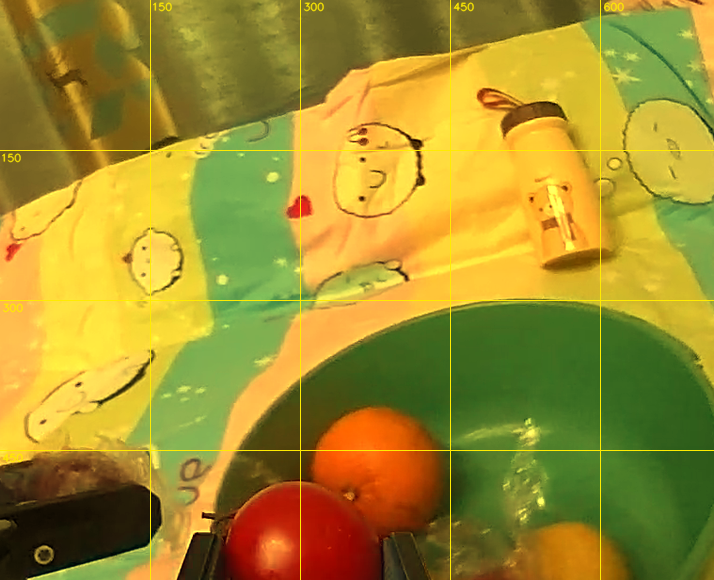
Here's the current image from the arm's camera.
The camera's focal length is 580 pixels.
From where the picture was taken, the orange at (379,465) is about 25.3 centimetres away.
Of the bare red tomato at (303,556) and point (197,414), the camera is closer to the bare red tomato at (303,556).
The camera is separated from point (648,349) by 23.5 centimetres.
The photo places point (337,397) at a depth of 29.5 centimetres.
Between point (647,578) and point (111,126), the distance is 111.1 centimetres.
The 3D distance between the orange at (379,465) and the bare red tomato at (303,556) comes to 15.6 centimetres.
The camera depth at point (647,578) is 20.4 centimetres.
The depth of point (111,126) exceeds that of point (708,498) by 86.6 centimetres.
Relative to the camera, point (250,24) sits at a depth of 96.6 centimetres.
